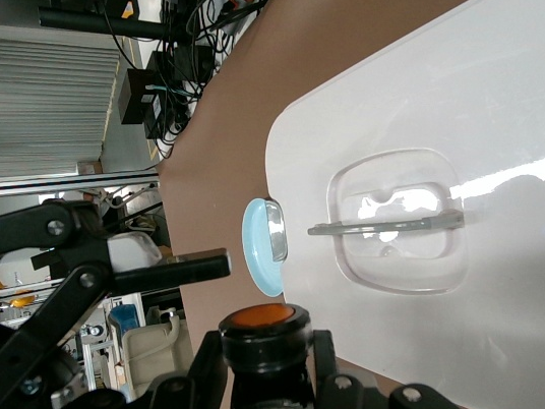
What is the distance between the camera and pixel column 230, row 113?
84.0 cm or so.
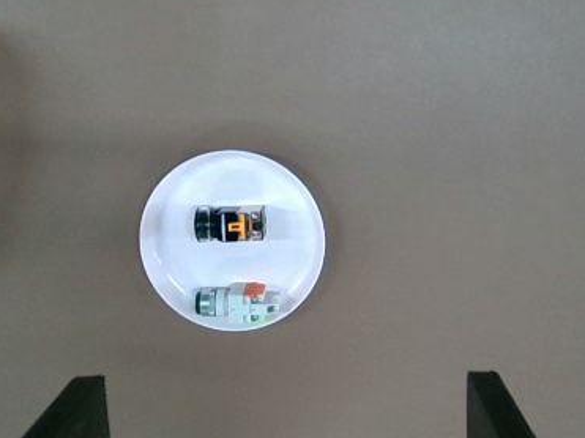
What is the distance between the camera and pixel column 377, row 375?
65.3 cm or so.
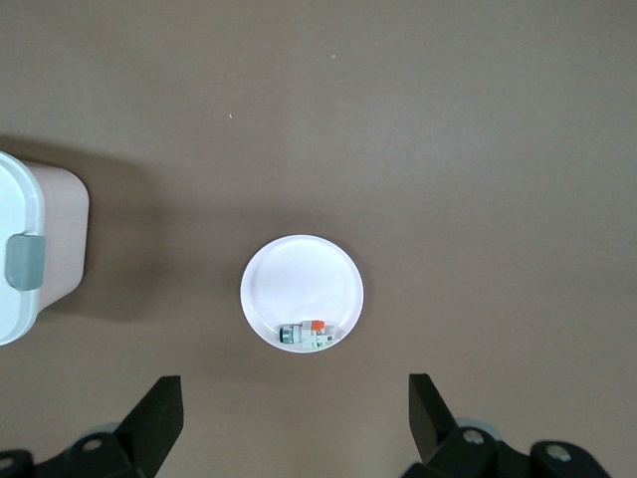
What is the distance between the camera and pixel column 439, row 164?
55.4 cm or so.
